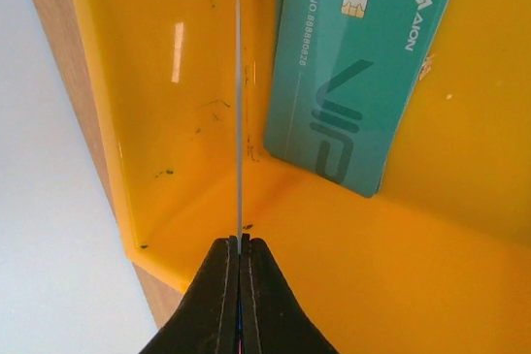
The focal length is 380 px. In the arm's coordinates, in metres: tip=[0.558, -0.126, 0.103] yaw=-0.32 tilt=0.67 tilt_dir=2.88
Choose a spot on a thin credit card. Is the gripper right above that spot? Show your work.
Thin credit card: pixel (239, 108)
Where the gripper would land: (364, 137)
Error right in the image: about -0.046 m
Error up in the image: about 0.006 m
Image right, in the arm's axes = (cos(yaw), sin(yaw)) = (cos(-0.32), sin(-0.32)) = (0.949, -0.315)
Image up, in the arm's axes = (-sin(yaw), cos(yaw)) = (0.315, 0.949)
Move = error right * image right + error up * image up = -0.046 * (0.949, -0.315) + 0.006 * (0.315, 0.949) = (-0.042, 0.020) m
Goal = tip + move = (0.558, -0.126) + (-0.042, 0.020) = (0.516, -0.106) m
Distance to move = sqrt((-0.042)^2 + 0.020^2) = 0.047 m
Lined up (within 0.02 m)? 0.047 >= 0.02, so no
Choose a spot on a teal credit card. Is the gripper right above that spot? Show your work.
Teal credit card: pixel (351, 74)
Where the gripper would land: (364, 137)
Error right in the image: about -0.009 m
Error up in the image: about 0.023 m
Image right, in the arm's axes = (cos(yaw), sin(yaw)) = (cos(-0.32), sin(-0.32)) = (0.949, -0.315)
Image up, in the arm's axes = (-sin(yaw), cos(yaw)) = (0.315, 0.949)
Move = error right * image right + error up * image up = -0.009 * (0.949, -0.315) + 0.023 * (0.315, 0.949) = (-0.001, 0.025) m
Goal = tip + move = (0.558, -0.126) + (-0.001, 0.025) = (0.557, -0.101) m
Distance to move = sqrt((-0.001)^2 + 0.025^2) = 0.025 m
Lined up (within 0.02 m)? 0.025 >= 0.02, so no
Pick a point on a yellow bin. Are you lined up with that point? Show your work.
Yellow bin: pixel (152, 88)
Where the gripper would land: (364, 137)
Error right in the image: about -0.048 m
Error up in the image: about 0.027 m
Image right, in the arm's axes = (cos(yaw), sin(yaw)) = (cos(-0.32), sin(-0.32)) = (0.949, -0.315)
Image up, in the arm's axes = (-sin(yaw), cos(yaw)) = (0.315, 0.949)
Move = error right * image right + error up * image up = -0.048 * (0.949, -0.315) + 0.027 * (0.315, 0.949) = (-0.037, 0.041) m
Goal = tip + move = (0.558, -0.126) + (-0.037, 0.041) = (0.521, -0.085) m
Distance to move = sqrt((-0.037)^2 + 0.041^2) = 0.055 m
Lined up (within 0.02 m)? 0.055 >= 0.02, so no
